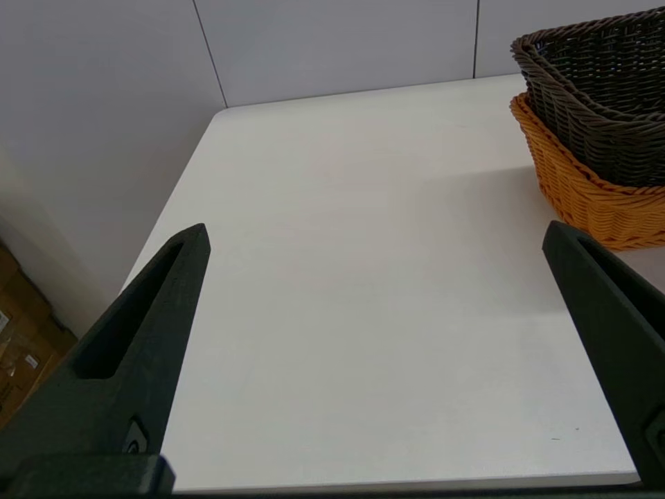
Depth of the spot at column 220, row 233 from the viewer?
Approx. 46.8 cm.
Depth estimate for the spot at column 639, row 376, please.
Approx. 7.9 cm.
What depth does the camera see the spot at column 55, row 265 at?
Approx. 90.4 cm.
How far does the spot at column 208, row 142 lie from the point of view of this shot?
Approx. 61.7 cm.
